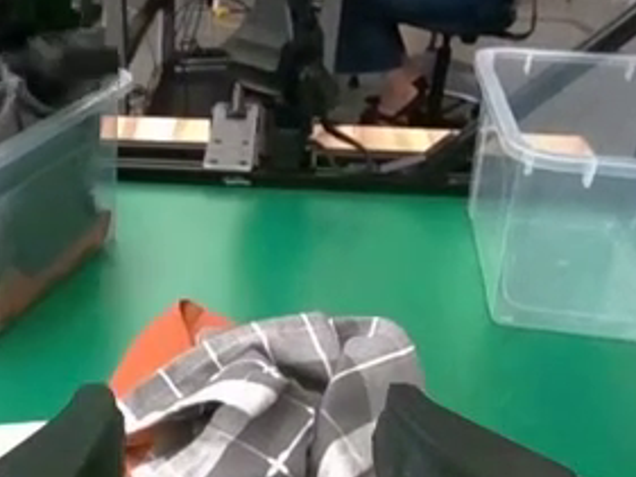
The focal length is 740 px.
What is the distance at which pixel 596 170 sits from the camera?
1.693 feet

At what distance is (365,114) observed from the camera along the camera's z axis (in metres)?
2.623

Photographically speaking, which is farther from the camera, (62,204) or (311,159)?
(311,159)

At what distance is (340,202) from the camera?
76.3 centimetres

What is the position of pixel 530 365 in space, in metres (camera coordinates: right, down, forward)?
(0.151, 0.093, 0.564)

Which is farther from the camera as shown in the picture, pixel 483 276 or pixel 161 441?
pixel 483 276

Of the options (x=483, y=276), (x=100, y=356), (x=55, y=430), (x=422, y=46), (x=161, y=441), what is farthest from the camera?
(x=422, y=46)

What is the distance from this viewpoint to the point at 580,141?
75.9cm

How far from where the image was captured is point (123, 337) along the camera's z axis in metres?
0.540

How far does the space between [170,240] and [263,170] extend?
0.508ft

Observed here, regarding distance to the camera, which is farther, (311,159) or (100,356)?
(311,159)

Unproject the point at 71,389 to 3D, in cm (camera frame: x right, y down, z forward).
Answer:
(-17.1, 10.5, 48.3)

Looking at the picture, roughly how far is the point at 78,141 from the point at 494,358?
35.0 cm

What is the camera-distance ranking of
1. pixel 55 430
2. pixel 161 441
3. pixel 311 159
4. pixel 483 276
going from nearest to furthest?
pixel 55 430
pixel 161 441
pixel 483 276
pixel 311 159

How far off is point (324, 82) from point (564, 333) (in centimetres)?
32.2

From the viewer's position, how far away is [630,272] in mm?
570

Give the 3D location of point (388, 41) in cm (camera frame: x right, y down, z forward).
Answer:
(19.9, -59.8, 237.6)

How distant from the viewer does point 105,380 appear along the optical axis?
496 mm

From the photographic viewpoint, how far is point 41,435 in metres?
0.081

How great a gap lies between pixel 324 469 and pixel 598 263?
31.8cm

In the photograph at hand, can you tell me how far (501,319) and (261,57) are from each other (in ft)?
1.064

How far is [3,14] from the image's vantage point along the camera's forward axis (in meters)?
0.483

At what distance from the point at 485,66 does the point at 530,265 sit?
0.655 ft
